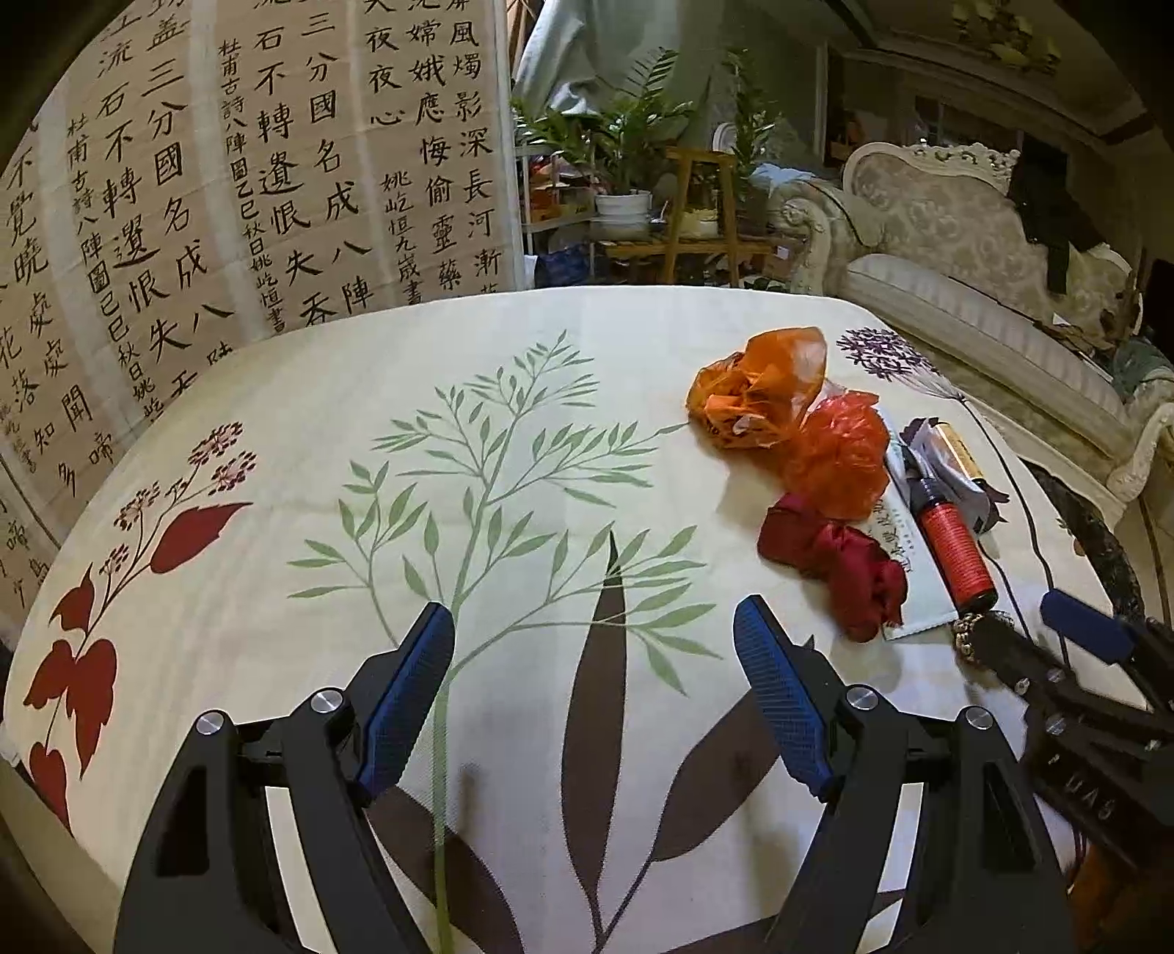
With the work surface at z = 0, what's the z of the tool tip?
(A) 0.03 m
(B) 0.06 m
(A)

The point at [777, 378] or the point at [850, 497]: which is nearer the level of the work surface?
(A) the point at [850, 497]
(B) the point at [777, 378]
(A)

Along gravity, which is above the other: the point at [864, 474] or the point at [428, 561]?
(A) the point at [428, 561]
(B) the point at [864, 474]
(B)

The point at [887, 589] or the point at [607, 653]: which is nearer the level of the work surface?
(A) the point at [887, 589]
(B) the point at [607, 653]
(B)

